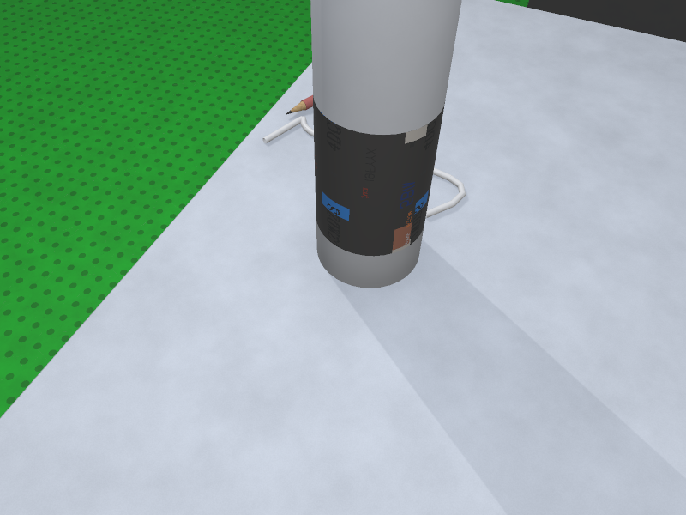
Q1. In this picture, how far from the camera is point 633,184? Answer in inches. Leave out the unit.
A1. 23.1

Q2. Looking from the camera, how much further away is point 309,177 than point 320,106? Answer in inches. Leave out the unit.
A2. 7.5

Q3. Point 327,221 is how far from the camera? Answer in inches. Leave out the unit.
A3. 18.4

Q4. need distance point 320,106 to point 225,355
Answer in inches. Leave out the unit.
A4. 7.7

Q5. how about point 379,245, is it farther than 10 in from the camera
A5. Yes.

